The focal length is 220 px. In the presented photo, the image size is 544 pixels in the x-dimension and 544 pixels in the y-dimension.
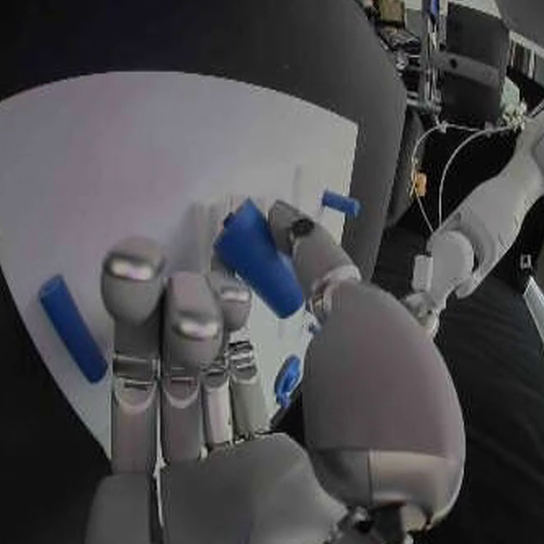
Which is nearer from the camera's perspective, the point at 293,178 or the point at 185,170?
the point at 185,170

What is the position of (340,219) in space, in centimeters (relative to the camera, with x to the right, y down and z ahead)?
(10.3, -6.5, 32.2)

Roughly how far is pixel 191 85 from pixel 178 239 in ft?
0.241

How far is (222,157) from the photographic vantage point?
0.450 ft

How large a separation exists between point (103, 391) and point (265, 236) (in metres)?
0.132

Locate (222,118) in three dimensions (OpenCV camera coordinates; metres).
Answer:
(-0.030, -0.079, 0.127)

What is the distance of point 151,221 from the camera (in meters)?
0.111

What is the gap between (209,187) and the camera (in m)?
0.136

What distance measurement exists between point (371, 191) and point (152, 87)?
1.445 feet

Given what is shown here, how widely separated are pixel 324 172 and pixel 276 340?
0.173 m

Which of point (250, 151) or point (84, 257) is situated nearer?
point (84, 257)

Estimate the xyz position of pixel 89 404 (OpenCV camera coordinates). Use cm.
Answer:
(-11.6, 6.3, 9.8)

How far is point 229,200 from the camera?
0.152 m

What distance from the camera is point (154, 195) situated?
10.9cm

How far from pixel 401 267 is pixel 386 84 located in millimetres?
1833

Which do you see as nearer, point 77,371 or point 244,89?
point 77,371

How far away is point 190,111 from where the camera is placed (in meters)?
0.110

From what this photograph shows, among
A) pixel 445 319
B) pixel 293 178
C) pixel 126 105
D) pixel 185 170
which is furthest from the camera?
pixel 445 319

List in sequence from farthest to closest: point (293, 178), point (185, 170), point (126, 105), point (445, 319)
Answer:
1. point (445, 319)
2. point (293, 178)
3. point (185, 170)
4. point (126, 105)

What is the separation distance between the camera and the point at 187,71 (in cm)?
10.1

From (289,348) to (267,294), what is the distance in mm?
186

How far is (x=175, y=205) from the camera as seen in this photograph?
12.1 centimetres

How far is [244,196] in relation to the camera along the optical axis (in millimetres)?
162
